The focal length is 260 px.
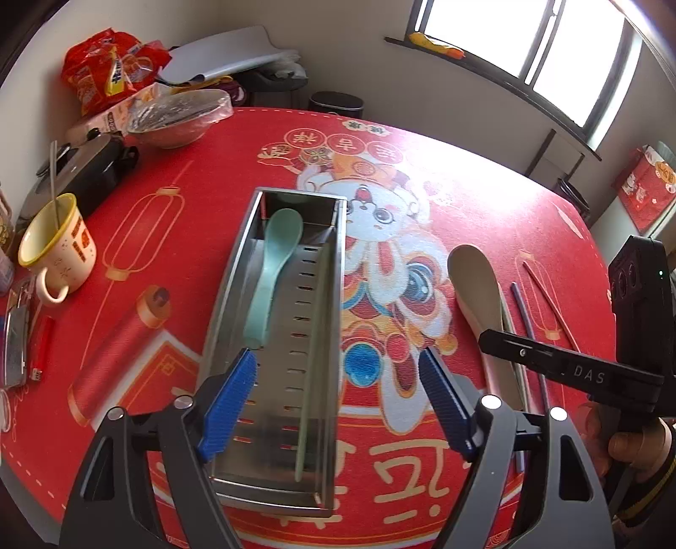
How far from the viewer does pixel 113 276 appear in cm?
21.4

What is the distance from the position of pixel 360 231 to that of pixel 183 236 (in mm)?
206

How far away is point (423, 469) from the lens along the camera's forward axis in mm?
168

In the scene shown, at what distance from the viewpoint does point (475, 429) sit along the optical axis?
6.5 centimetres

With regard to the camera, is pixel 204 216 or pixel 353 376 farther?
pixel 204 216

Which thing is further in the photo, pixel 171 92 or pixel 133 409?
pixel 171 92

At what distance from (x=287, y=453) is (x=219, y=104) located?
471 millimetres

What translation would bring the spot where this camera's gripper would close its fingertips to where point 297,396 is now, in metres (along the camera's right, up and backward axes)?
(-0.030, -0.057, -0.061)

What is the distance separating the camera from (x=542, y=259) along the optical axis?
1.138ft

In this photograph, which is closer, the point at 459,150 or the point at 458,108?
the point at 459,150

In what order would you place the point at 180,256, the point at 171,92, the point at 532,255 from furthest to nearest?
the point at 171,92
the point at 532,255
the point at 180,256

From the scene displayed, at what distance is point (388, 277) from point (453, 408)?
19.9 centimetres

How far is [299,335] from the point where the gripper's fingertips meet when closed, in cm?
9.6

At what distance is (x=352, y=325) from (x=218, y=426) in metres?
0.172

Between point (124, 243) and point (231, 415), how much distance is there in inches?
11.24

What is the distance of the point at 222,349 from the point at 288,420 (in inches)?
2.97

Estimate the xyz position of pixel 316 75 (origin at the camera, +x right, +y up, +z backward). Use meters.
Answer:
(-0.089, 0.927, -0.903)

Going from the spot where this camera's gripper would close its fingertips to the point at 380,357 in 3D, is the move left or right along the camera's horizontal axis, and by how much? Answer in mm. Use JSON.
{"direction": "right", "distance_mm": 40}

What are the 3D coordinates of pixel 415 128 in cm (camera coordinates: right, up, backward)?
(40.1, 76.4, -110.1)

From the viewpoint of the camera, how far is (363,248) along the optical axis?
0.939 feet

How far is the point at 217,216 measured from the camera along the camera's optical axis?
281 mm

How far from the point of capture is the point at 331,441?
14.4 cm

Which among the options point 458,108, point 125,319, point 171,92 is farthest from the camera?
point 458,108

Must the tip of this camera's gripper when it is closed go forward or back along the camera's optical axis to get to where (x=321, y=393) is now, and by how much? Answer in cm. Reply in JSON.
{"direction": "forward", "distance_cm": 6.5}

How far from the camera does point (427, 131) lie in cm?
110.5

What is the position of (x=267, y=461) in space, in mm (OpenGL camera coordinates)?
(-52, -137, -158)

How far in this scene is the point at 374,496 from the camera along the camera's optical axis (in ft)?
0.501
